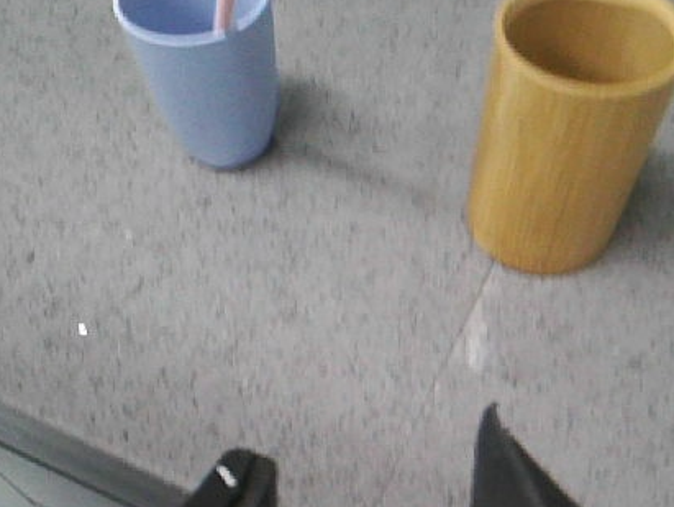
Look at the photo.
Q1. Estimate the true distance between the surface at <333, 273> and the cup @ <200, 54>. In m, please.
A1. 0.13 metres.

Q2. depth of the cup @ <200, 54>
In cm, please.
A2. 39 centimetres.

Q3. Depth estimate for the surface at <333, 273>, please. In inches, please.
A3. 17 inches.

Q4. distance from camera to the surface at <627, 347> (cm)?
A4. 40 centimetres.

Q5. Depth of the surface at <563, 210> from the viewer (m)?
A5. 0.38 metres.

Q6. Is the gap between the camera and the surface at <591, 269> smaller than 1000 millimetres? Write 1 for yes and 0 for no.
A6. 1

